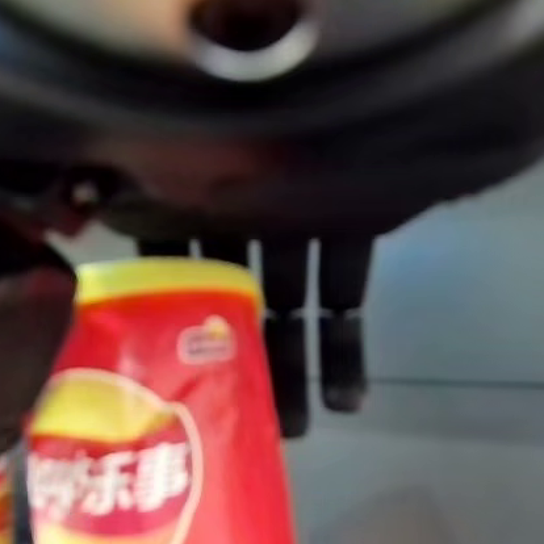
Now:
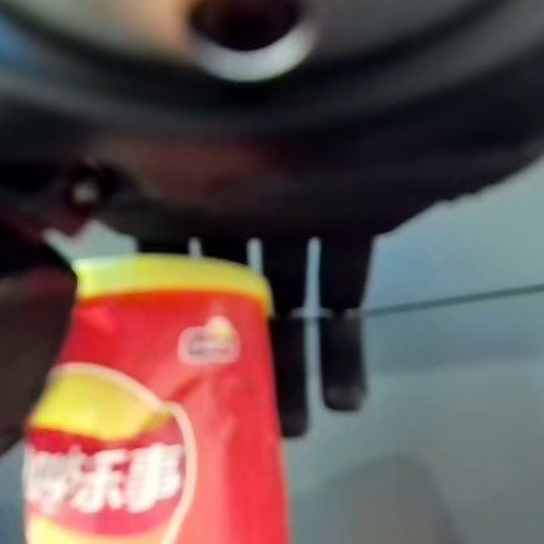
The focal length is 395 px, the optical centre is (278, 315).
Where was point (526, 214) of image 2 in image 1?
[521, 327]
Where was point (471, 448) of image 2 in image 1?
[453, 510]
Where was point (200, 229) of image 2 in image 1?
on the gripper
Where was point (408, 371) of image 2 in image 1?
[409, 439]
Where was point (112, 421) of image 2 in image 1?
moved
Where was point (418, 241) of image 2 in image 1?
[428, 332]
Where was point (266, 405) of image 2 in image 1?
on the gripper
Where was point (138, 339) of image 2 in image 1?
moved
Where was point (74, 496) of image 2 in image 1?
moved
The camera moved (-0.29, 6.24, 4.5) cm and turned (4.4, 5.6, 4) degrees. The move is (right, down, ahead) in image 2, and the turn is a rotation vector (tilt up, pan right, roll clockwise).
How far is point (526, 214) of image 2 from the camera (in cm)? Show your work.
Same point in image 1: (521, 327)
Lens distortion: small
Without the rotation = (521, 327) rotated by (-4.4, -5.6, -4) degrees = (473, 341)
Disparity in y = 341 - 214 = 127 px
Pixels from centre = 341 - 315 = 26 px
Depth = (focal length * move down - pixels from centre * move ahead) / disparity = (395 * 6.24 - 26 * 4.5) / 127 = (2464.8 - 117) / 127 = 2347.8 / 127 = 18.5 cm
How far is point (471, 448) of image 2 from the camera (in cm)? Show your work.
Same point in image 1: (453, 510)
Lens distortion: small
Without the rotation = (453, 510) rotated by (-4.4, -5.6, -4) degrees = (429, 529)
Disparity in y = 529 - 448 = 81 px
Pixels from centre = 529 - 315 = 214 px
Depth = (focal length * move down - pixels from centre * move ahead) / disparity = (395 * 6.24 - 214 * 4.5) / 81 = (2464.8 - 963) / 81 = 1501.8 / 81 = 18.5 cm
